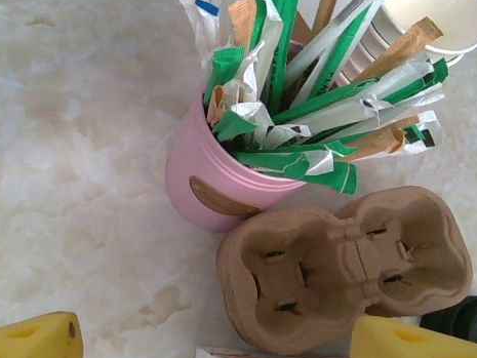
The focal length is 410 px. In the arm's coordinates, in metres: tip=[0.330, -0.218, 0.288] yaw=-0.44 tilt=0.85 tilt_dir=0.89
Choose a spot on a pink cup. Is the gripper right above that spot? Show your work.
Pink cup: pixel (200, 180)
Where the gripper would land: (130, 337)
Error right in the picture ≈ 0.034 m
Error up in the picture ≈ 0.109 m
Picture right, in the arm's axes = (cos(yaw), sin(yaw)) = (cos(-0.44), sin(-0.44)) = (0.905, -0.426)
Picture up, in the arm's axes = (-sin(yaw), cos(yaw)) = (0.426, 0.905)
Move = error right · picture right + error up · picture up = 0.034 · (0.905, -0.426) + 0.109 · (0.426, 0.905) = (0.077, 0.084) m
Goal = tip + move = (0.330, -0.218) + (0.077, 0.084) = (0.407, -0.134) m
Distance to move = √(0.077² + 0.084²) = 0.114 m
Lined up (within 0.02 m)? 0.114 ≥ 0.02, so no
